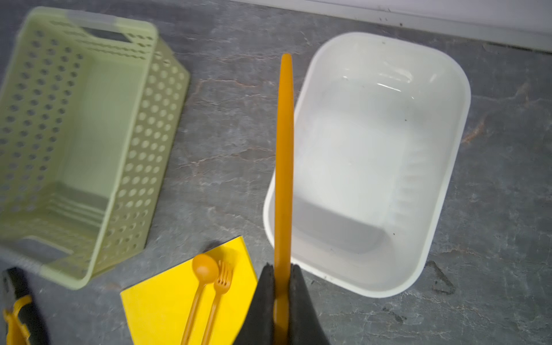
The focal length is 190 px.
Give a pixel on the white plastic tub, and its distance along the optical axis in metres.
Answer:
[466, 98], 0.189 metres

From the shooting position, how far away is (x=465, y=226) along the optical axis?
23.8 cm

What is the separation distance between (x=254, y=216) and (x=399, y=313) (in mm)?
214

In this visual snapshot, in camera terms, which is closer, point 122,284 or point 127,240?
point 127,240

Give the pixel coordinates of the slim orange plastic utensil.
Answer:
(283,150)

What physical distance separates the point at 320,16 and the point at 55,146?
464 mm

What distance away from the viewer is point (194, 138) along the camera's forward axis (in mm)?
299

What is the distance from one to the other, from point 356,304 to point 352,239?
76 millimetres

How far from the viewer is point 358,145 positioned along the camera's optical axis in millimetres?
262

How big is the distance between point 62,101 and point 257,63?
0.323 meters

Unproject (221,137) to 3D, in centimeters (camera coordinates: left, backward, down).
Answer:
(8.8, -29.4, -4.1)

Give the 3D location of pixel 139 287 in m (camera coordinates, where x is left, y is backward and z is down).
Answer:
(0.207, -0.287, 0.169)

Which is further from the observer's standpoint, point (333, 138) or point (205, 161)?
point (205, 161)

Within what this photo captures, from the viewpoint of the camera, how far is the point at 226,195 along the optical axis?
11.17 inches

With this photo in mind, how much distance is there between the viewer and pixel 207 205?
0.286 meters

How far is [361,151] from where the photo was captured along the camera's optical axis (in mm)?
260

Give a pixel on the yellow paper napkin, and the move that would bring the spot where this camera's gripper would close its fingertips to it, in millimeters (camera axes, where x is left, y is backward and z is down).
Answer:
(167, 298), offset (160, -185, 128)

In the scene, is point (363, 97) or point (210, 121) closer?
point (363, 97)

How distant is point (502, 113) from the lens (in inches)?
9.61

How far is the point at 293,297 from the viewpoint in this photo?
70mm
